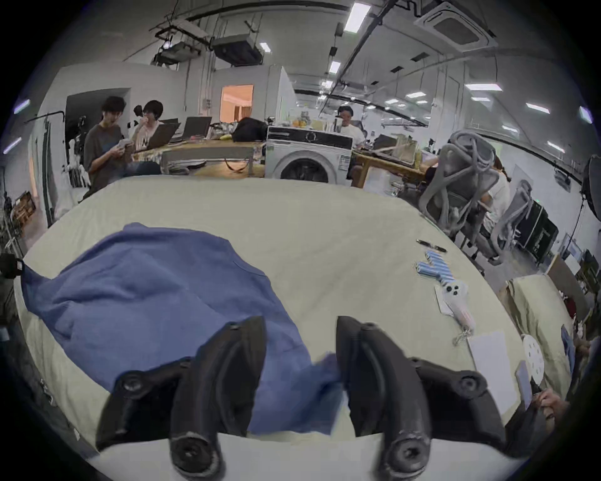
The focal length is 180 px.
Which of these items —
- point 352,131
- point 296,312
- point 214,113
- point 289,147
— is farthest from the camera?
point 214,113

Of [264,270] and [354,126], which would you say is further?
[354,126]

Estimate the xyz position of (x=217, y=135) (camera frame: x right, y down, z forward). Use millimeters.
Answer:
(-627, -790, 1097)

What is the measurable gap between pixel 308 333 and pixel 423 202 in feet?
4.082

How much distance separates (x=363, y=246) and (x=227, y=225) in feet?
1.211

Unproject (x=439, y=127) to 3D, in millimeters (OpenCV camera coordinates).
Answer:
(4441, -3615, 3754)

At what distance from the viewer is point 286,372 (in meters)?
0.178

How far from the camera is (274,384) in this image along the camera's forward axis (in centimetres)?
16.4

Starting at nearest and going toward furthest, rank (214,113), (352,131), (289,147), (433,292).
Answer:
(433,292)
(289,147)
(352,131)
(214,113)

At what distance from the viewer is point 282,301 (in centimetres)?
28.6

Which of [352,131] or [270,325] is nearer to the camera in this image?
[270,325]

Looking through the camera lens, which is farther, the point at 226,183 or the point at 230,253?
the point at 226,183

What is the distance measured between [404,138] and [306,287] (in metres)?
1.341

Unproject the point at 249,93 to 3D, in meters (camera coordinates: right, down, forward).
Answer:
(-1.635, -4.784, 4.323)

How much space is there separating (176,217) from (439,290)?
0.755 m

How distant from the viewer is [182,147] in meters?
0.852

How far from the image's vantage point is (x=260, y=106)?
459.0 cm

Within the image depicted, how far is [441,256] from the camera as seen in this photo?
457mm

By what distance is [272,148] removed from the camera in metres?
1.087

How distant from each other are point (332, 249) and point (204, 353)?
1.257ft

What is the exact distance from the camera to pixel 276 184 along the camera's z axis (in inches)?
32.18

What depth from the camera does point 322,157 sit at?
111.9 cm

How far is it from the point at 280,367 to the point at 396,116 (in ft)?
27.739
